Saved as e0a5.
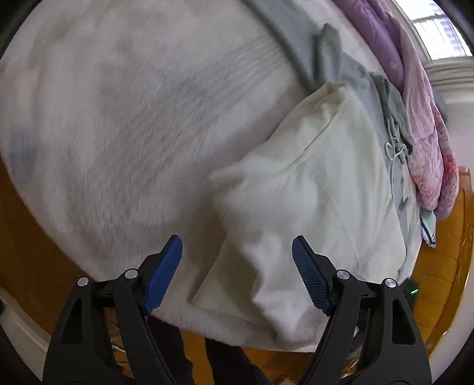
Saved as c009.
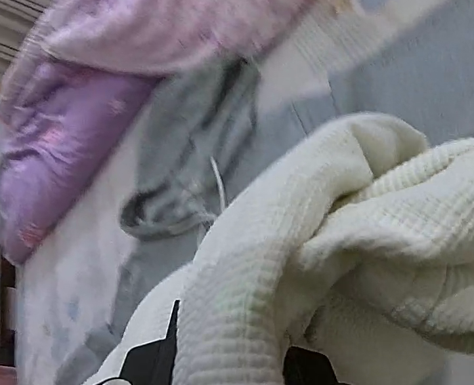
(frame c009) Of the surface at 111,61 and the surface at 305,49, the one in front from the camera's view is the surface at 305,49.
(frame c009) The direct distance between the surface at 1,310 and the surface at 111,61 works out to 1438 mm.
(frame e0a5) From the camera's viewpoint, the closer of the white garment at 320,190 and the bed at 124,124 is the bed.
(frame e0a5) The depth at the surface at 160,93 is 128 mm.
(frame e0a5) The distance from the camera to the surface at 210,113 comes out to 145 mm.
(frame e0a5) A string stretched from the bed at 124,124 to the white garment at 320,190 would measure 184 mm.
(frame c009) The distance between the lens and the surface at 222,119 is 641 mm.
